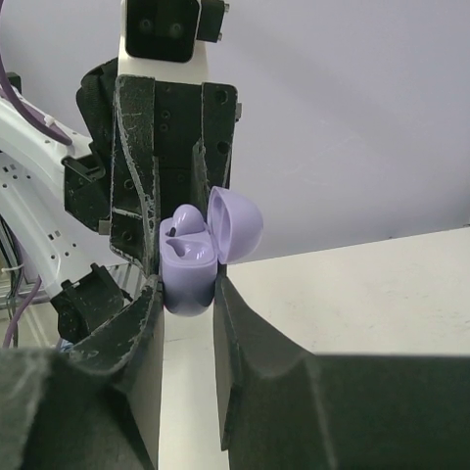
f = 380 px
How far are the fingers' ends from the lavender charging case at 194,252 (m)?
0.015 metres
